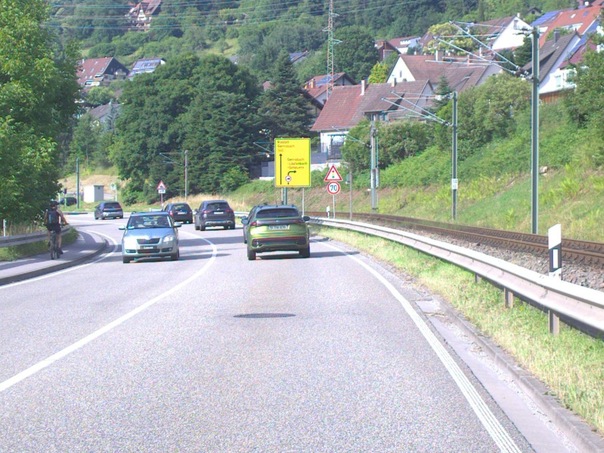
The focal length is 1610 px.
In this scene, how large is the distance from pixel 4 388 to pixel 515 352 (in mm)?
4972

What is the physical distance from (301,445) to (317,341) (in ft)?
24.9

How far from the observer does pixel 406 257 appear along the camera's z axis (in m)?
36.4

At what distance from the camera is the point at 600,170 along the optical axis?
248 feet

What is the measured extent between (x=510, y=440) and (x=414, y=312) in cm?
1106

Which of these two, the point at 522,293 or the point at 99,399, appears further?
the point at 522,293

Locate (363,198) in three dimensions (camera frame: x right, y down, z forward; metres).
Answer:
(2.51, -1.13, 65.56)

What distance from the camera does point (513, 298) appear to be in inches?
825

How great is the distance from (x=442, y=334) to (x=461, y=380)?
177 inches

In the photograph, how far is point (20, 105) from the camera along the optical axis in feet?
170

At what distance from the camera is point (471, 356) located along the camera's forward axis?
15484 mm

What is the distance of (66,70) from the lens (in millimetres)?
59201

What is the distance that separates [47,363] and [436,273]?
46.3 ft

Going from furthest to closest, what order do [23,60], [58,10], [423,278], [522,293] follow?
[58,10] → [23,60] → [423,278] → [522,293]

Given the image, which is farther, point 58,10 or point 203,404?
point 58,10

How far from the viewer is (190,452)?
9538 mm

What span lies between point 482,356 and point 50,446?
21.6ft

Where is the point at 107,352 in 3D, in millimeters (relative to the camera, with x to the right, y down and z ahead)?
(-1962, 1260, 16145)

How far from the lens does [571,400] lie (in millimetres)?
11729

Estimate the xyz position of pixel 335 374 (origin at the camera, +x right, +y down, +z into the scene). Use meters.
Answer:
(0.29, 1.28, 13.98)

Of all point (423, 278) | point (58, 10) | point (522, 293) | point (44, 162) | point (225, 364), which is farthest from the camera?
point (58, 10)

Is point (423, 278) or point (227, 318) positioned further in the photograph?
point (423, 278)

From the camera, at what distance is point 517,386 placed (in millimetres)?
13362
